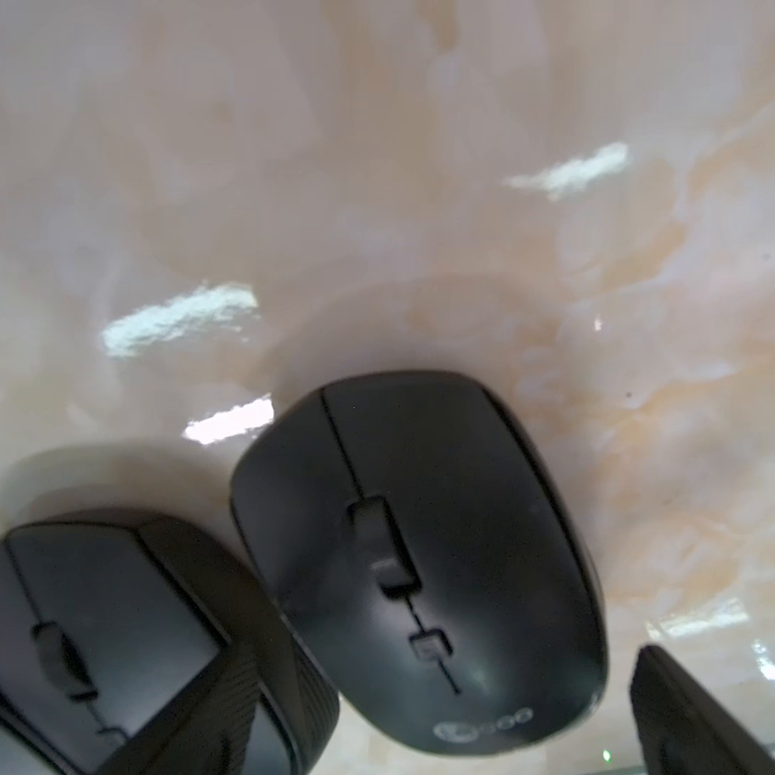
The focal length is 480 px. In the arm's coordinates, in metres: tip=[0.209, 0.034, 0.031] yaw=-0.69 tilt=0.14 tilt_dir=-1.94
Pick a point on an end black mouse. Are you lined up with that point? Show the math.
End black mouse: at (413, 561)
Where the gripper would land: (447, 680)
Offset right in the picture: about -0.006 m
Offset up in the picture: about 0.034 m
Picture right, in the arm's axes = (cos(yaw), sin(yaw)) = (cos(-0.69), sin(-0.69)) = (0.771, -0.637)
Picture up, in the arm's axes = (-sin(yaw), cos(yaw)) = (0.637, 0.771)
Move = offset right * picture right + offset up * picture up = -0.006 * (0.771, -0.637) + 0.034 * (0.637, 0.771) = (0.017, 0.030) m
New position = tip + move = (0.209, 0.034) + (0.017, 0.030) = (0.226, 0.064) m
Distance to move = sqrt(0.017^2 + 0.030^2) = 0.034 m
Lined up (within 0.02 m)? 0.034 >= 0.02, so no
